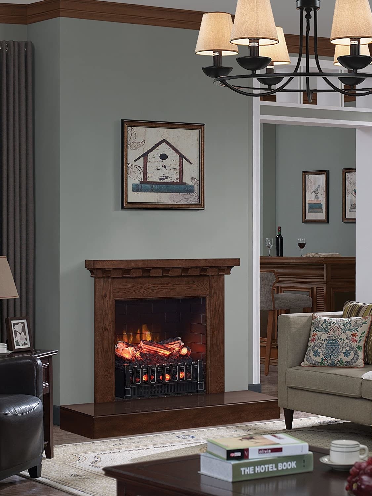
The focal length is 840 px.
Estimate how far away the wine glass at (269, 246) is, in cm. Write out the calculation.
Endpoints: (269, 238), (269, 256)
Real size ~ 20.4 cm
Size in the image = 256 - 238 = 18 px
Depth = focal length * real size / size in the image = 840 * 20.4 / 18 = 952.0 cm
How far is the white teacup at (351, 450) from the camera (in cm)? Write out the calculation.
Endpoints: (329, 452), (368, 452)
Real size ~ 14.3 cm
Size in the image = 368 - 329 = 39 px
Depth = focal length * real size / size in the image = 840 * 14.3 / 39 = 308.0 cm
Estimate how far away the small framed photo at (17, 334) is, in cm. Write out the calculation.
Endpoints: (17, 317), (20, 351)
Real size ~ 20.2 cm
Size in the image = sqrt((20 - 17)**2 + (351 - 317)**2) = 34 px
Depth = focal length * real size / size in the image = 840 * 20.2 / 34 = 499.1 cm
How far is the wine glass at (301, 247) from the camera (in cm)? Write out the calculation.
Endpoints: (301, 237), (301, 256)
Real size ~ 21.0 cm
Size in the image = 256 - 237 = 19 px
Depth = focal length * real size / size in the image = 840 * 21.0 / 19 = 928.4 cm
